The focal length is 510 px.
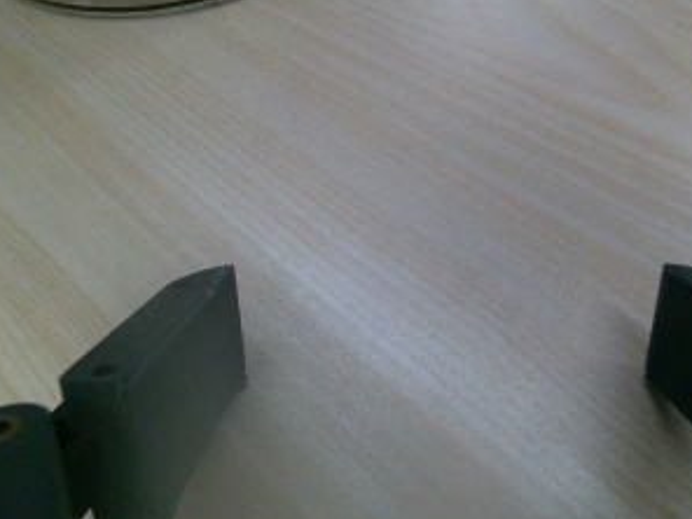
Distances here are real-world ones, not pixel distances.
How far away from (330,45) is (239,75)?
0.03 meters

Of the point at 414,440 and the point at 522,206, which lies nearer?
the point at 414,440

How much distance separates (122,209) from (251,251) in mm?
35

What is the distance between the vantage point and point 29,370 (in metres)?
0.11

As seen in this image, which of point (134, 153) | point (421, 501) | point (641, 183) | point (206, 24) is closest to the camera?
point (421, 501)

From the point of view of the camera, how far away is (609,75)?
136 millimetres

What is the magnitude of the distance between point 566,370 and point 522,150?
0.188 feet

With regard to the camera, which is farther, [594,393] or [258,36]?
[258,36]

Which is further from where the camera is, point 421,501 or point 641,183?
point 641,183

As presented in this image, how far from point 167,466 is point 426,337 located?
0.185ft

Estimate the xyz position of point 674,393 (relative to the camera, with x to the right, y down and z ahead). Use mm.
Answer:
(57, 23, 82)

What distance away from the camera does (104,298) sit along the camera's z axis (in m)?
0.12

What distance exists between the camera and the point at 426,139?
0.13 meters

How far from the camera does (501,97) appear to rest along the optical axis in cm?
13.6

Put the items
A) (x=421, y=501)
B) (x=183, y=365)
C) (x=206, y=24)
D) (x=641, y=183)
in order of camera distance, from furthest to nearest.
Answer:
(x=206, y=24)
(x=641, y=183)
(x=421, y=501)
(x=183, y=365)

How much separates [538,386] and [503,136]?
6.5cm

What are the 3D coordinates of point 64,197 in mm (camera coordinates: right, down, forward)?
(-69, -15, 133)

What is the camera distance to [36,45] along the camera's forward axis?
163 millimetres

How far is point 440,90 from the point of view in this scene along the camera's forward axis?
0.14 meters

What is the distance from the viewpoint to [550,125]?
5.09 inches

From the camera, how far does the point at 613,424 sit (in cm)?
9.3

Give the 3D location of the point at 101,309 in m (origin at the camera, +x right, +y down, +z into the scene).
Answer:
(-0.053, 0.011, 0.117)

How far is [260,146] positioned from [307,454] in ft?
0.26
